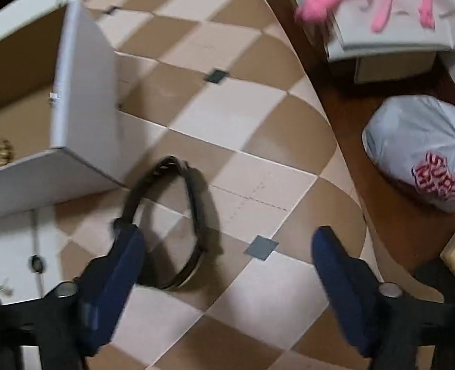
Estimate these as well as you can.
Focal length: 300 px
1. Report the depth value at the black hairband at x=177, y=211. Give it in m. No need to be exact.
0.17 metres.
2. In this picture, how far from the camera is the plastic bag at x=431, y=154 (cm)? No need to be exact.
43 centimetres.
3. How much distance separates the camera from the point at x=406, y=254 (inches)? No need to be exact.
21 inches.
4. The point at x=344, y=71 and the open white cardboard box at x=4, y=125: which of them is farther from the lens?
The point at x=344, y=71.
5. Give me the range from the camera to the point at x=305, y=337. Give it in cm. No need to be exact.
14 centimetres.
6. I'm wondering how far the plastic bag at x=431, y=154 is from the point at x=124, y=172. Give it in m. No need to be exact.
0.49 metres.
